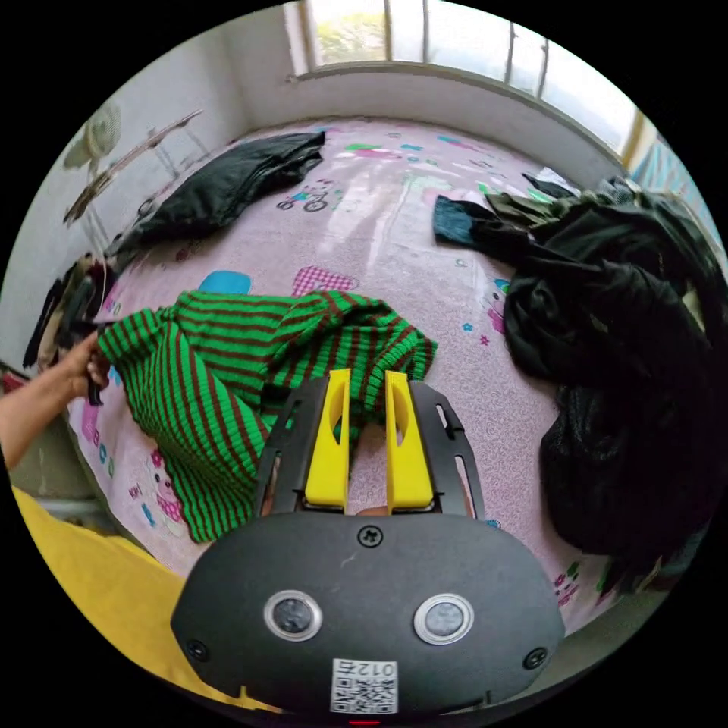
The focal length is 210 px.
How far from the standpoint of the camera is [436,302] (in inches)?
13.08

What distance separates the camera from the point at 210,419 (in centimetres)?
21.0

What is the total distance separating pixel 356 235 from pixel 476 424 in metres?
0.41

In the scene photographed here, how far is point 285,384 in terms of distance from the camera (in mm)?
250

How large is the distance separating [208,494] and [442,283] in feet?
1.68

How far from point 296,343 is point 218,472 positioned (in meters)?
0.19

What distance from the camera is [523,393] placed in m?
0.28

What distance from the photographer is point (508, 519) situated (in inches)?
8.90

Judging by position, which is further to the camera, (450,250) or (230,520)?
(450,250)

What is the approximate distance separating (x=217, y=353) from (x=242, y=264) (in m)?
0.23

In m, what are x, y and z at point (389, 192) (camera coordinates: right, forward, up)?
(0.071, 0.457, 0.479)

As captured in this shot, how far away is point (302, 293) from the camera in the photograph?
34.3cm

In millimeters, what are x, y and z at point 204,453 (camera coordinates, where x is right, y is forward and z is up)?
(-189, 200, -100)

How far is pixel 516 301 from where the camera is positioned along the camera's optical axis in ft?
1.03

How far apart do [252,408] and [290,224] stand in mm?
421

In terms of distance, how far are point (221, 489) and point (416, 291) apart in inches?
16.68

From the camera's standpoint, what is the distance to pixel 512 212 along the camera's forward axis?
0.41 meters

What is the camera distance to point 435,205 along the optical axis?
0.41 m

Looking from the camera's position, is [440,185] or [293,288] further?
[440,185]

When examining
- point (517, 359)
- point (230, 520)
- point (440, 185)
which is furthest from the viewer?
point (440, 185)

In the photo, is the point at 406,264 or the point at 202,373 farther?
the point at 406,264

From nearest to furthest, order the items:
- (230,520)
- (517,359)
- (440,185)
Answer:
(230,520), (517,359), (440,185)

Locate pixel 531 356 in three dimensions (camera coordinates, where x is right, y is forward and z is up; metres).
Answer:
(0.276, 0.283, 0.022)
